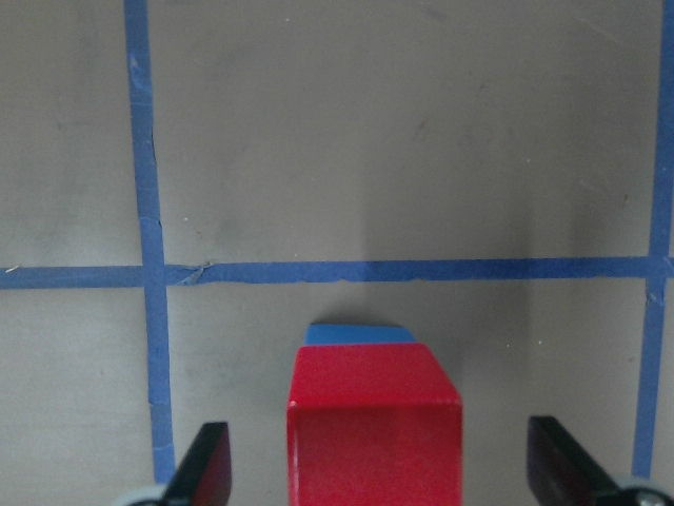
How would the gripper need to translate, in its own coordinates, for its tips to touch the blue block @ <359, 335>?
0.3 cm to the left, then 1.5 cm up, then 5.6 cm forward.
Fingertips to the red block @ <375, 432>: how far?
Around 2.1 cm.
